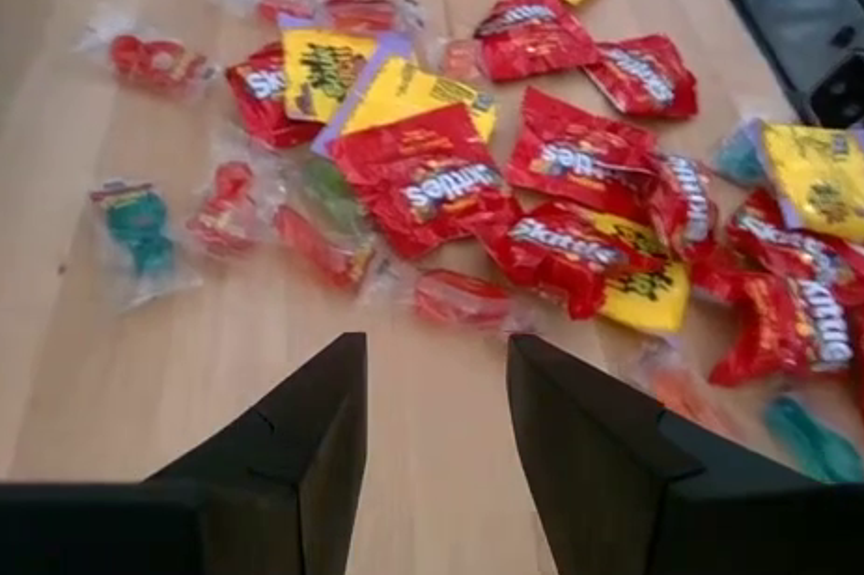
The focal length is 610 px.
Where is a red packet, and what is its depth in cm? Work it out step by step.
Position in the image: (581, 154)
Endpoints: (520, 135), (647, 173)
Span in pixels = √((647 − 520)² + (173 − 135)²) = 133 px
True span ≈ 6.8 cm
Depth = focal length × true span / span in pixels = 610 × 6.8 / 133 = 31.2 cm
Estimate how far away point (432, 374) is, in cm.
25.1
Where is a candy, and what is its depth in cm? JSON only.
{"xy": [415, 163], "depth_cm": 29.2}
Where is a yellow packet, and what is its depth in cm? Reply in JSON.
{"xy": [818, 159], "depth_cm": 33.6}
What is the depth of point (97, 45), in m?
0.324
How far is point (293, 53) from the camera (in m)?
0.325
